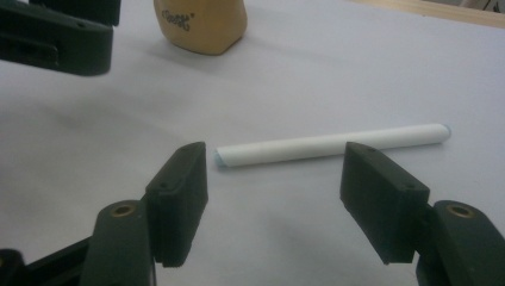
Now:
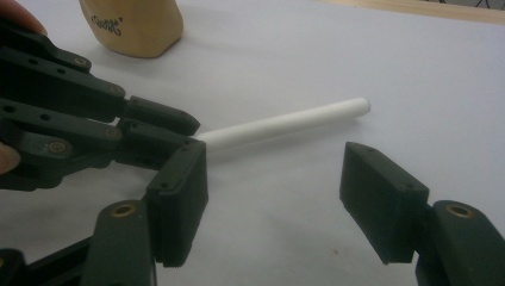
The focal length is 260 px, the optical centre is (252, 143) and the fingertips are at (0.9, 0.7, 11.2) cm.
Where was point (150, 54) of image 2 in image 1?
[213, 51]
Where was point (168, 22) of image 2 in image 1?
[234, 20]
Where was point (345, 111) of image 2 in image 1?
[418, 136]
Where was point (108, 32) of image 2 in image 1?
[177, 27]
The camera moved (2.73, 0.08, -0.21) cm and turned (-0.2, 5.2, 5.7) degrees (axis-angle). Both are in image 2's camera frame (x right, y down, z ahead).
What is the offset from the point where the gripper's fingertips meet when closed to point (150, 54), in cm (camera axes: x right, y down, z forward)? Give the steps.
Match in image 1: (213, 51)
Lens distortion: small
With the camera's turn undone = (213, 51) rotated by (0.2, -5.2, -5.7) degrees = (179, 54)
Shift in x = 179 - 150 = 29 px
Pixels from centre = 179 - 252 = -73 px
Depth = (focal length * move right - pixels from centre * move ahead) / shift = (260 * 2.73 - (-73) * (-0.21)) / 29 = (709.8 - 15.33) / 29 = 694.47 / 29 = 23.9 cm
Right of the camera = (x - centre x) * depth / focal length = (150 - 252) * 23.9 / 260 = -9.4 cm
Down from the camera = (y - centre y) * depth / focal length = (54 - 143) * 23.9 / 260 = -8.2 cm
From the fingertips = (right, down, depth) - fingertips = (-9.4, -8.2, 23.9) - (0.9, 0.7, 11.2) = (-10.3, -8.9, 12.7) cm
Between the fingers? no
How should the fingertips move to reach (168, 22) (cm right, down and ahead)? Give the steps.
Match in image 1: (234, 20)
Lens distortion: small
With the camera's turn undone = (234, 20) rotated by (0.2, -5.2, -5.7) degrees = (198, 21)
Shift in x = 198 - 168 = 30 px
Pixels from centre = 198 - 252 = -54 px
Depth = (focal length * move right - pixels from centre * move ahead) / shift = (260 * 2.73 - (-54) * (-0.21)) / 30 = (709.8 - 11.34) / 30 = 698.46 / 30 = 23.3 cm
Right of the camera = (x - centre x) * depth / focal length = (168 - 252) * 23.3 / 260 = -7.5 cm
Down from the camera = (y - centre y) * depth / focal length = (22 - 143) * 23.3 / 260 = -10.8 cm
From the fingertips = (right, down, depth) - fingertips = (-7.5, -10.8, 23.3) - (0.9, 0.7, 11.2) = (-8.4, -11.5, 12.1) cm
Between the fingers? no
